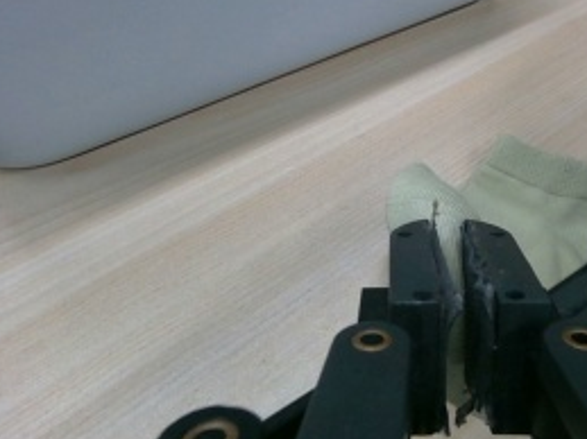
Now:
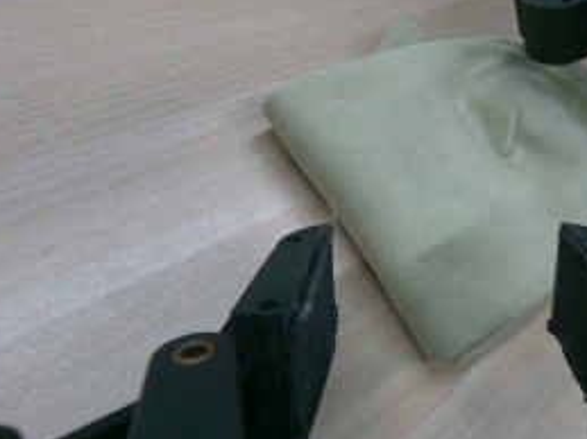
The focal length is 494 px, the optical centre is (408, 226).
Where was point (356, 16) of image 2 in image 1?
[471, 128]
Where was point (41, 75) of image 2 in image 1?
[313, 217]
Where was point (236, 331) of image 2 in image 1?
on the gripper
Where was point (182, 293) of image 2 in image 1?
hidden
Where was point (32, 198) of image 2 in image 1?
[330, 287]
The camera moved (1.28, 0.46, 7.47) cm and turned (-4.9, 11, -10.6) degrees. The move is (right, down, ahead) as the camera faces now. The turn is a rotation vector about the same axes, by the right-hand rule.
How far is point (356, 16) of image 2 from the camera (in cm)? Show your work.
In image 1: (471, 128)
Lens distortion: small
Corrected for the turn = (471, 128) rotated by (4.9, -11, 10.6) degrees = (398, 89)
Disparity in y = 89 - 16 = 73 px
Pixels from centre = 89 - 226 = -137 px
Depth = (focal length · move down - pixels from centre · move ahead) / disparity = (494 · 0.46 - (-137) · 7.47) / 73 = (227.24 - (-1023.39)) / 73 = 1250.63 / 73 = 17.1 cm
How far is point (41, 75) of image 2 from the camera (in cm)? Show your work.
In image 1: (313, 217)
Lens distortion: small
Corrected for the turn = (313, 217) rotated by (4.9, -11, 10.6) degrees = (217, 145)
Disparity in x = 217 - 41 = 176 px
Pixels from centre = 217 - 408 = -191 px
Depth = (focal length · move right - pixels from centre · move ahead) / disparity = (494 · 1.28 - (-191) · 7.47) / 176 = (632.32 - (-1426.77)) / 176 = 2059.09 / 176 = 11.7 cm
